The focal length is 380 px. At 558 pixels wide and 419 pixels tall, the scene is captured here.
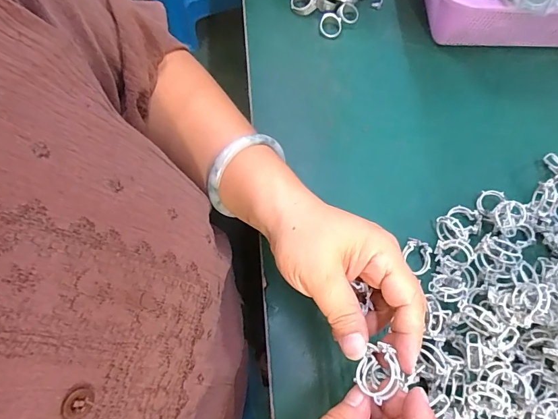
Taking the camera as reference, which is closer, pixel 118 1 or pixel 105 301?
pixel 105 301

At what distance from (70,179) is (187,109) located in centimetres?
13.5

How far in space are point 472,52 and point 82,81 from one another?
0.400m

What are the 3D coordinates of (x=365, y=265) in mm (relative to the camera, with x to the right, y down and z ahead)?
(52, 34, 226)

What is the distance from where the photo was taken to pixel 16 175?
16.1cm

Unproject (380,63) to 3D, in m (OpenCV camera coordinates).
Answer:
(0.109, -0.155, 0.406)

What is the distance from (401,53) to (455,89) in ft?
0.231

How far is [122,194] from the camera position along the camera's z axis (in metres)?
0.194

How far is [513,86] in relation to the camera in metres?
0.403

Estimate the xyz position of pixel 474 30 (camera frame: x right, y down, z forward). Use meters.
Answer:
(0.201, -0.184, 0.386)

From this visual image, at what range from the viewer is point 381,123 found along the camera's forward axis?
381mm

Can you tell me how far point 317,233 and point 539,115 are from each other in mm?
321

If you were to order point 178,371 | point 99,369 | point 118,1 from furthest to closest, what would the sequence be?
point 118,1, point 178,371, point 99,369

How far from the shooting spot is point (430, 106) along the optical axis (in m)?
0.386

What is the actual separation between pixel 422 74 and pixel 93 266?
364mm

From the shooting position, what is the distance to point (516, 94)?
400 millimetres

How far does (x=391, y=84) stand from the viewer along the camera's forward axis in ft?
1.298

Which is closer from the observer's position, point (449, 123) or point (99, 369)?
point (99, 369)

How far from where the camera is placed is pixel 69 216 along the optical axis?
0.564ft

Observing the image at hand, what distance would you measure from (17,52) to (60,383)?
13.6cm

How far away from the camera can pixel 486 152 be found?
37.6 centimetres

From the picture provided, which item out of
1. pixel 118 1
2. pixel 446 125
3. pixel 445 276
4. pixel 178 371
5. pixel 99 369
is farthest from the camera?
pixel 446 125

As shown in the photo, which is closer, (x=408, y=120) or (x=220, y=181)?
(x=220, y=181)
